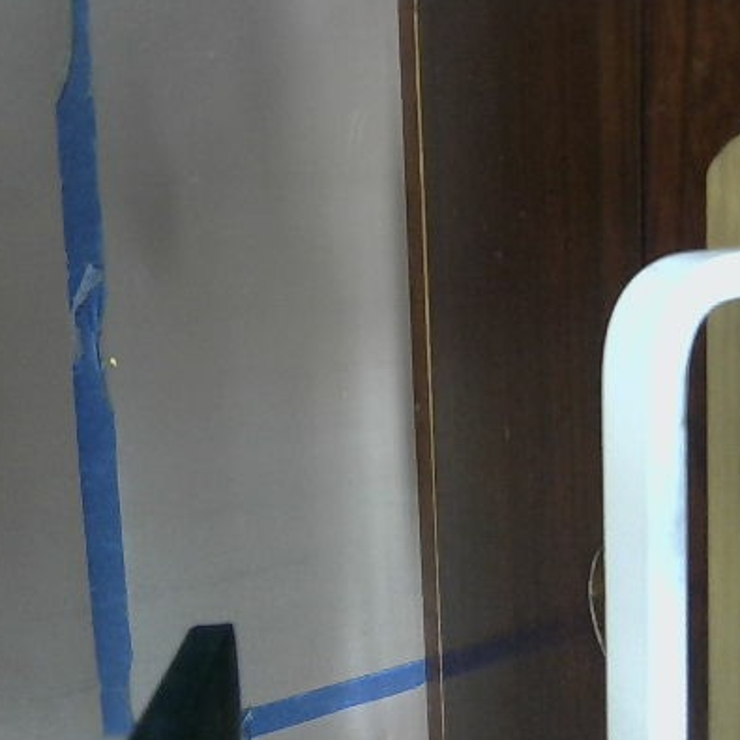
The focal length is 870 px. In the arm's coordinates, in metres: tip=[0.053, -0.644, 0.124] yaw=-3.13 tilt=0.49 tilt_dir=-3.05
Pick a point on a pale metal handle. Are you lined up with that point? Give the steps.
Pale metal handle: pixel (658, 315)
Where the gripper would land: (277, 485)
Offset right in the picture ≈ 0.012 m
Offset up in the picture ≈ 0.061 m
Picture right, in the arm's axes = (cos(yaw), sin(yaw)) = (cos(-3.13), sin(-3.13)) = (-1.000, -0.012)
Picture up, in the arm's axes = (-sin(yaw), cos(yaw)) = (0.012, -1.000)
Move = offset right × picture right + offset up × picture up = 0.012 × (-1.000, -0.012) + 0.061 × (0.012, -1.000) = (-0.011, -0.061) m
Goal = tip + move = (0.053, -0.644) + (-0.011, -0.061) = (0.042, -0.705) m
Distance to move = √((-0.011)² + (-0.061)²) = 0.062 m
Lined up (within 0.02 m)? 0.062 ≥ 0.02, so no
